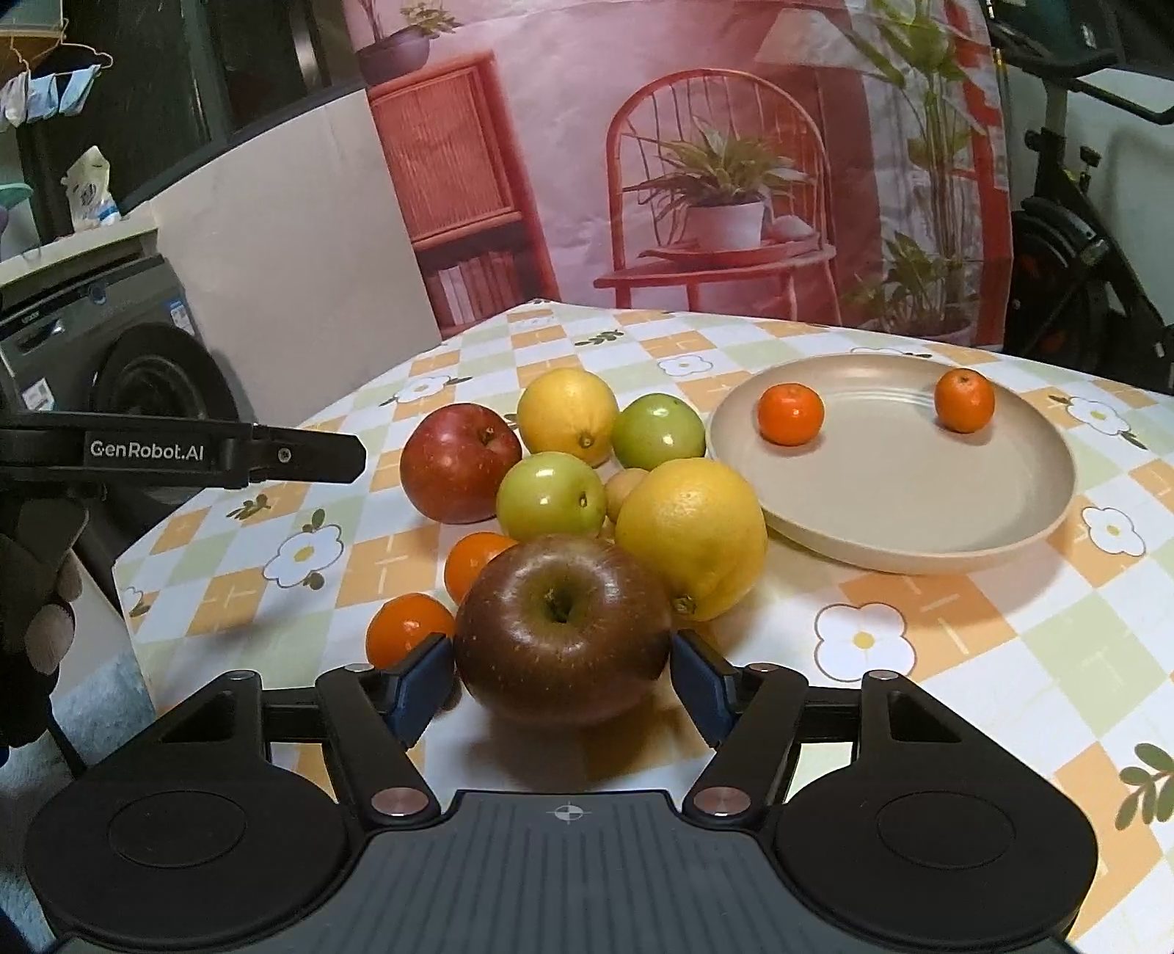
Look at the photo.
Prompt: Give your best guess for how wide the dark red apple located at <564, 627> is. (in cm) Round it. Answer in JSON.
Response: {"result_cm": 5}

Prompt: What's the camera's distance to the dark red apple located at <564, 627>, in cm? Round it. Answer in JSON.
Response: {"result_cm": 13}

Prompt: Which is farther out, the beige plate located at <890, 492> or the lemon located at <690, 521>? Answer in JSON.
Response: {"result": "beige plate"}

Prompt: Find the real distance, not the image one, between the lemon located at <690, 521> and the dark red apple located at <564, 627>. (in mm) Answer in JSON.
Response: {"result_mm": 69}

